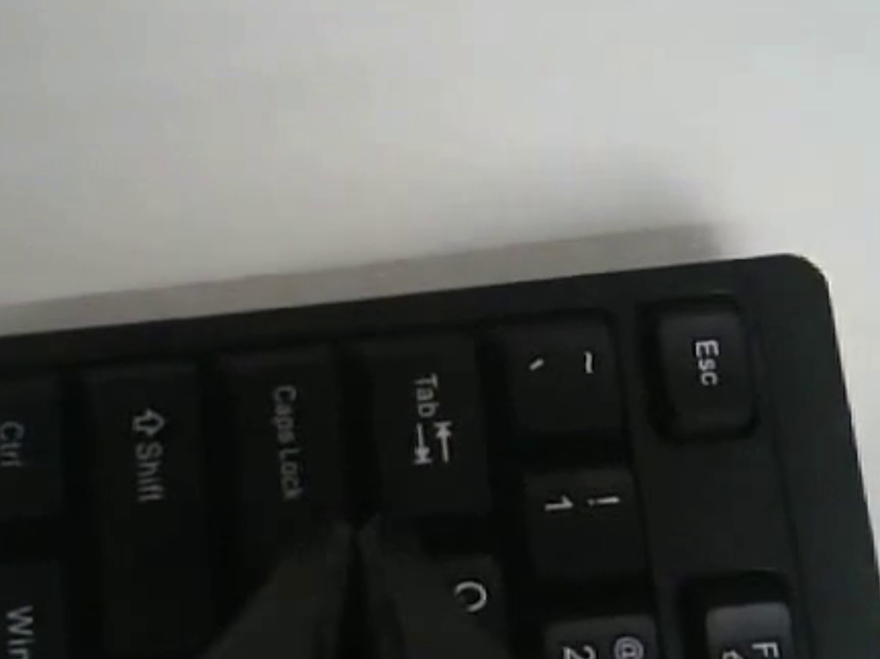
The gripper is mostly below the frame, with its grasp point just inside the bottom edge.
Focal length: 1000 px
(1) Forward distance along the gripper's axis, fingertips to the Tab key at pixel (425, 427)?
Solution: Only counting the approach direction, the Tab key at pixel (425, 427) is forward of the fingertip plane by 2.2cm.
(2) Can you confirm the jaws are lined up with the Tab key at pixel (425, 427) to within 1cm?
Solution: No.
